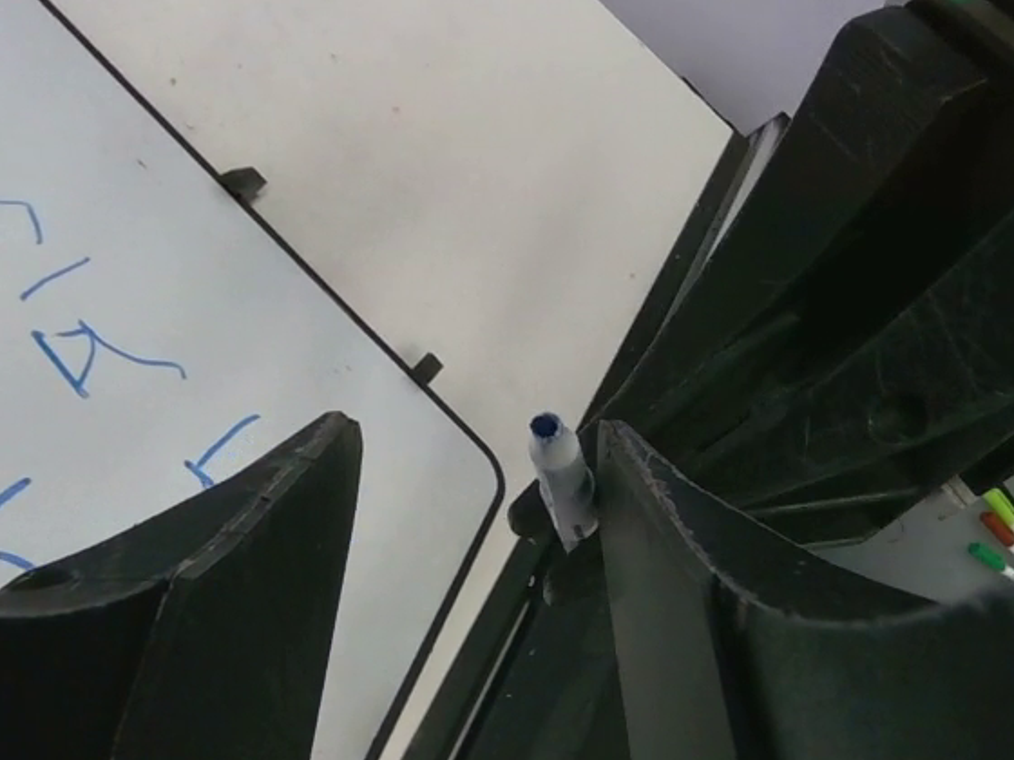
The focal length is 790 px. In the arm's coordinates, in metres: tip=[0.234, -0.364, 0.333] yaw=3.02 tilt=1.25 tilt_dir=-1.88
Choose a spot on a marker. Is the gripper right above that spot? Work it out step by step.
Marker: pixel (564, 473)
Spot straight below the gripper: (216, 539)
Error right in the image ≈ 0.014 m
Error up in the image ≈ -0.008 m (measured parallel to the ground, though from here the point appears above the landing spot)
Image right, in the arm's axes = (cos(yaw), sin(yaw)) = (cos(3.02), sin(3.02)) = (-0.993, 0.121)
Image up, in the arm's axes = (-sin(yaw), cos(yaw)) = (-0.121, -0.993)
Move = error right × image right + error up × image up = 0.014 × (-0.993, 0.121) + (-0.008) × (-0.121, -0.993) = (-0.013, 0.010) m
Target = tip + move = (0.234, -0.364) + (-0.013, 0.010) = (0.221, -0.354) m
Length of the move = √((-0.013)² + 0.010²) = 0.016 m
Lined up (within 0.02 m)? 0.016 < 0.02, so yes
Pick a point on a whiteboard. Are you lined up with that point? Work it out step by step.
Whiteboard: pixel (42, 337)
Spot straight below the gripper: (216, 539)
Error right in the image ≈ -0.090 m
Error up in the image ≈ 0.068 m
Image right, in the arm's axes = (cos(yaw), sin(yaw)) = (cos(3.02), sin(3.02)) = (-0.993, 0.121)
Image up, in the arm's axes = (-sin(yaw), cos(yaw)) = (-0.121, -0.993)
Move = error right × image right + error up × image up = -0.090 × (-0.993, 0.121) + 0.068 × (-0.121, -0.993) = (0.081, -0.078) m
Target = tip + move = (0.234, -0.364) + (0.081, -0.078) = (0.315, -0.442) m
Length of the move = √(0.081² + (-0.078)²) = 0.112 m
Lined up (within 0.02 m)? 0.112 ≥ 0.02, so no
